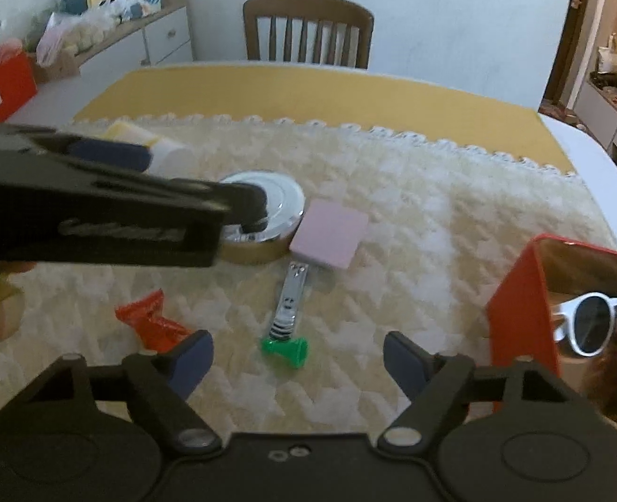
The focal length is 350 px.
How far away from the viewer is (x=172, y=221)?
0.098 meters

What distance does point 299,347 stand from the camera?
0.186 meters

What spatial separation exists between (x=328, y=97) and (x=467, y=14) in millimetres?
869

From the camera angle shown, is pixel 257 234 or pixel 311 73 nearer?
pixel 257 234

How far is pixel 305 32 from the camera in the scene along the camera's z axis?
3.129ft

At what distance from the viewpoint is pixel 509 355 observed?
0.168 meters

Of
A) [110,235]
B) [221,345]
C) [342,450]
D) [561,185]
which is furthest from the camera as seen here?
[561,185]

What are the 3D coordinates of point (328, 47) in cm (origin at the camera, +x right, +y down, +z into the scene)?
(6.5, -61.7, 93.8)

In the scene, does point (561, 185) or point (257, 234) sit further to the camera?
point (561, 185)

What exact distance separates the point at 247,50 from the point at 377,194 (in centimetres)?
101.8

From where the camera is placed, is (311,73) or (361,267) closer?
(361,267)

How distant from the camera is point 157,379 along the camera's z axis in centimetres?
7.5

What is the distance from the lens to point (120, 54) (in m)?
0.673

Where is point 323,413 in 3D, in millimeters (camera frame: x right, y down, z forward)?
(8, 86, 172)

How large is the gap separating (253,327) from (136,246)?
12.5cm

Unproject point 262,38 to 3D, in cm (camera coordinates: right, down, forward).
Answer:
(-15.2, -71.3, 101.7)

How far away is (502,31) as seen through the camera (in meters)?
0.852

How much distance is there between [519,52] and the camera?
0.890 m

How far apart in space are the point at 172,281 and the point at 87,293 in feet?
0.221

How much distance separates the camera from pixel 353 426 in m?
0.166

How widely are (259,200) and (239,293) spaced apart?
6.1 centimetres

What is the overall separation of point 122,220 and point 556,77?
323.7 cm

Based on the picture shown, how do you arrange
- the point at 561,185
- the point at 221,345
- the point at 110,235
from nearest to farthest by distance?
the point at 110,235
the point at 221,345
the point at 561,185
